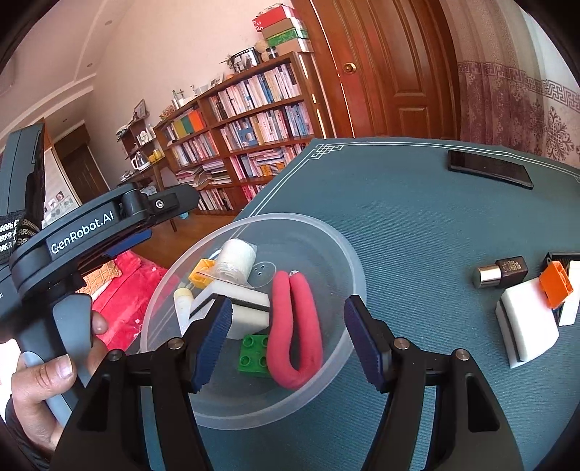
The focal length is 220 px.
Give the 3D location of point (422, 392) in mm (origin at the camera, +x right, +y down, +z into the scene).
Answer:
(41, 46, 46)

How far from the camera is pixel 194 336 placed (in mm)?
79

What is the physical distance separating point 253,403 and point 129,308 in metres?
1.18

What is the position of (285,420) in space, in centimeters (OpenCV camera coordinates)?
(-0.1, 12.6, 11.9)

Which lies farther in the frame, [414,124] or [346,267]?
[414,124]

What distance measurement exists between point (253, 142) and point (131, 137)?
1866mm

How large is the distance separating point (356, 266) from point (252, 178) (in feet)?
5.12

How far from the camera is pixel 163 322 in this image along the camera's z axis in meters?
0.20

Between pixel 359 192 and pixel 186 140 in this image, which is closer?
pixel 359 192

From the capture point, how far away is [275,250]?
0.815ft

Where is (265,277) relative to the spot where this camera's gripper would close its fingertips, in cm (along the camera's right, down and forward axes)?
(-2.2, 0.0, 9.7)

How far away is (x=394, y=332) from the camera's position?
14.3 cm

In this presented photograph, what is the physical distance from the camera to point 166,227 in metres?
2.30

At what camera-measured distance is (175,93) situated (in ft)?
4.76

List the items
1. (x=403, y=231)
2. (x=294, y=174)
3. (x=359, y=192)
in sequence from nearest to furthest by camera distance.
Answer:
(x=403, y=231) → (x=359, y=192) → (x=294, y=174)

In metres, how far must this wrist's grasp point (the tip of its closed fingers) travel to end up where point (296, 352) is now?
0.04

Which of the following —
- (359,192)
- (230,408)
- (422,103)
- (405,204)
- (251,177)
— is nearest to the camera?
(230,408)

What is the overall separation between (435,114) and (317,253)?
120.2 centimetres

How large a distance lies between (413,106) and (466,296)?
46.80 inches

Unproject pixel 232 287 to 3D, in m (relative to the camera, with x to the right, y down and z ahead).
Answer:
(-0.041, 0.036, 0.167)

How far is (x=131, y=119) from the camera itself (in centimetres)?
200.1

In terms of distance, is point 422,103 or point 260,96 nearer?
point 422,103

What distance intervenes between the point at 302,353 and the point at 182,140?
202.5 cm

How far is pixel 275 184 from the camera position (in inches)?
15.52

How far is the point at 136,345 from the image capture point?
0.22m

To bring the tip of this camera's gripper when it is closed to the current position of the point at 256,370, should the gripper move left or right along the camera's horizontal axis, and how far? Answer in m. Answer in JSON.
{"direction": "left", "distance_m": 0.022}

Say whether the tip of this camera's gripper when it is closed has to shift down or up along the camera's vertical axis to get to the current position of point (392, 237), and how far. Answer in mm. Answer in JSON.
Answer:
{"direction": "up", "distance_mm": 41}
